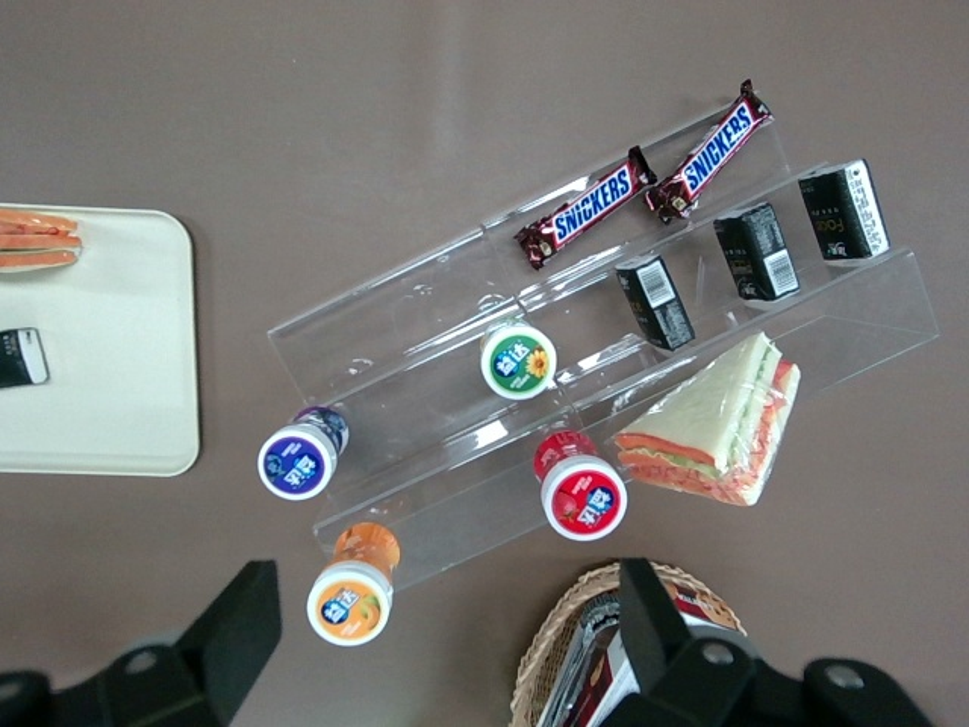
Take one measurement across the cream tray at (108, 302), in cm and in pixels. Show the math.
Real span ≈ 26.8 cm
Edge pixels: (99, 209), (99, 473)
Span in pixels = 473 − 209 = 264 px
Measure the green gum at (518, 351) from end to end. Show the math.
Real span ≈ 5.6 cm
Edge pixels: (518, 324), (518, 400)
Span in pixels = 400 − 324 = 76 px
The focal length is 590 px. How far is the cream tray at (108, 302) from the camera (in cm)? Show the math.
Distance from the camera = focal length × real span / span in pixels = 590 × 26.8 / 264 = 59.9 cm
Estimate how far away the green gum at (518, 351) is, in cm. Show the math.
Distance from the camera = focal length × real span / span in pixels = 590 × 5.6 / 76 = 43.5 cm
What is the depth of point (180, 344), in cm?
58.5
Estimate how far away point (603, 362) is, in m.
0.601
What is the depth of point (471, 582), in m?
0.638
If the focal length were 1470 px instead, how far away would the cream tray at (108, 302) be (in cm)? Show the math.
Distance from the camera = focal length × real span / span in pixels = 1470 × 26.8 / 264 = 149.2 cm
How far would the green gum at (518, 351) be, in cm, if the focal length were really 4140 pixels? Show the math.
Distance from the camera = focal length × real span / span in pixels = 4140 × 5.6 / 76 = 305.1 cm
